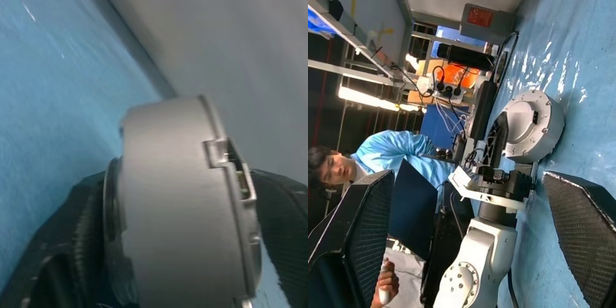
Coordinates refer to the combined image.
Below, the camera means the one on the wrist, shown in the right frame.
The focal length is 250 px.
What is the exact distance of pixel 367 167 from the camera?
3.660 ft

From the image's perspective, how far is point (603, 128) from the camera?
0.23 metres

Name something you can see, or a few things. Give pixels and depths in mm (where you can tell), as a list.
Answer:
- blue coat [381, 151]
- case [529, 125]: 297 mm

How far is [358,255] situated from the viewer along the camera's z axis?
0.209ft

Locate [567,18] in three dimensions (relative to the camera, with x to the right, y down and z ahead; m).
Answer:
(0.150, -0.194, 0.375)

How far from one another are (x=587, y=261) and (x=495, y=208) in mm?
245

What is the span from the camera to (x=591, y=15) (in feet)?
1.00

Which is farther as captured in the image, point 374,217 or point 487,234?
point 487,234

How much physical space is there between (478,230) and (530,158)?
0.353ft

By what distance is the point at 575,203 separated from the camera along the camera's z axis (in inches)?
3.28

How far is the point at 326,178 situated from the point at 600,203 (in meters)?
1.16

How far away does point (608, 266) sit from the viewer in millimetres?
68

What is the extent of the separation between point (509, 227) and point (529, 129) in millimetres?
120

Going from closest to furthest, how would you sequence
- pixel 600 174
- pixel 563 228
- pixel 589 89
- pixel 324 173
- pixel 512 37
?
pixel 563 228 → pixel 600 174 → pixel 589 89 → pixel 512 37 → pixel 324 173

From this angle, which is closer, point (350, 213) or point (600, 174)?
point (350, 213)

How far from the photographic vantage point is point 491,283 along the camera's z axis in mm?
293

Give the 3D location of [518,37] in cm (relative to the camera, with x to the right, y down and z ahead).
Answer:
(15.5, -31.9, 71.1)

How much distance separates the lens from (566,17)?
0.38 meters
